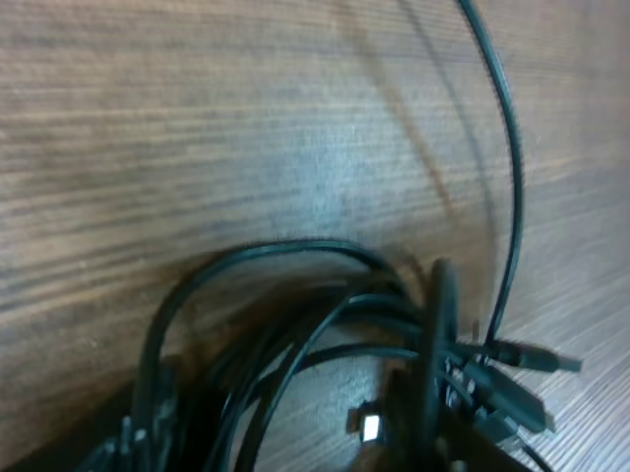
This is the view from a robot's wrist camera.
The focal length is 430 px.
(1) Who's farther from the camera here, the point at (530, 213) or the coil @ (297, 327)?
A) the coil @ (297, 327) B) the point at (530, 213)
Solution: B) the point at (530, 213)
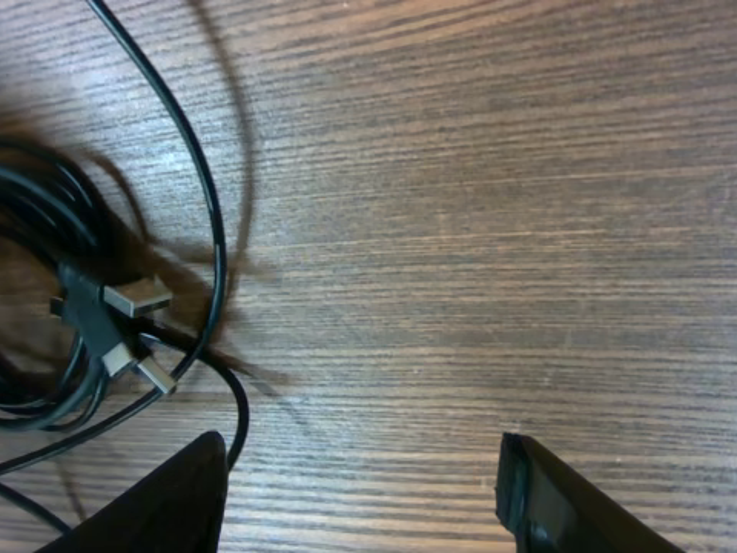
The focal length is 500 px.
(2) Who's farther from the camera here, the point at (573, 220) or the point at (277, 443)?
A) the point at (573, 220) B) the point at (277, 443)
Solution: B) the point at (277, 443)
